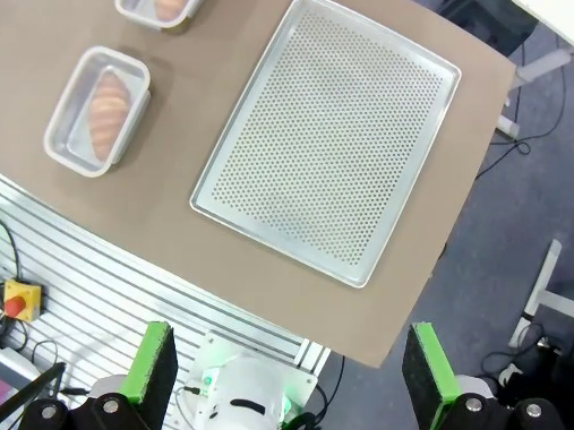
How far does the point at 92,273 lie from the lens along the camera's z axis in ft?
2.533

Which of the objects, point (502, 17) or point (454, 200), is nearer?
point (454, 200)

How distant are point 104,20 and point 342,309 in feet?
2.114

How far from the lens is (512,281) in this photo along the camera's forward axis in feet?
5.184

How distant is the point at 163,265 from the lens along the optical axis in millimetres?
637

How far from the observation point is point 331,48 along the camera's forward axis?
630mm

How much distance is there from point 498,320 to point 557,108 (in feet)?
3.314

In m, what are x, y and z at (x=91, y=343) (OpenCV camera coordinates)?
(-0.419, 0.274, 0.780)

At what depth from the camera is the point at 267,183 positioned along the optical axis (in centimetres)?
63.6

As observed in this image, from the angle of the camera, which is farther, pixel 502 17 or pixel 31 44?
pixel 502 17

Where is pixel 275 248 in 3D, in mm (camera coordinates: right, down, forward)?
(-17, 51, 630)

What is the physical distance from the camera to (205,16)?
0.624 metres

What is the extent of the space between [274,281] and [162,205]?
215mm

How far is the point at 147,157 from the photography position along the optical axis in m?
0.631

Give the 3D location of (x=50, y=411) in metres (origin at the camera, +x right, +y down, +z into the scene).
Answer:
(-0.063, 0.052, 0.087)

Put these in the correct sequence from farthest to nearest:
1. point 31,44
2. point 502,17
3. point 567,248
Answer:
point 567,248
point 502,17
point 31,44

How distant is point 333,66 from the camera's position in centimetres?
63.2

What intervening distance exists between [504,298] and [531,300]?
136 mm

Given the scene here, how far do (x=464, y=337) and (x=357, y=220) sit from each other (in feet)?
4.111

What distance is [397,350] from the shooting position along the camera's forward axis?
5.210ft

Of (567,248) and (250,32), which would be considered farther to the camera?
(567,248)

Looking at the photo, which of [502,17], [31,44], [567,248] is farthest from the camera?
[567,248]

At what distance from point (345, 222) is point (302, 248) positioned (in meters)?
0.079
